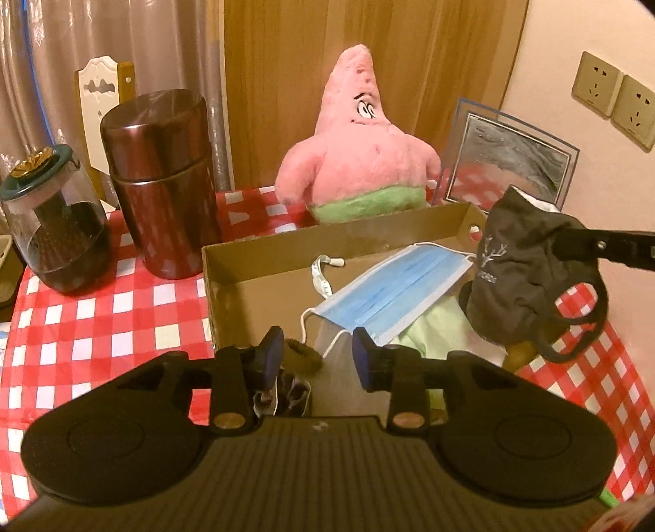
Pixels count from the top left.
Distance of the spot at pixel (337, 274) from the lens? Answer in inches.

~13.6in.

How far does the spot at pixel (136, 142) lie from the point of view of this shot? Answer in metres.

~0.214m.

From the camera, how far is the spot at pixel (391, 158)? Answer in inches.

~12.4in.

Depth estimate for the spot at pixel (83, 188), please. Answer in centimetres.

~26.5cm.

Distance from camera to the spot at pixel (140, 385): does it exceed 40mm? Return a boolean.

True

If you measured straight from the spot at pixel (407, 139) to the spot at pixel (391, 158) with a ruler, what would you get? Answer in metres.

~0.056m.

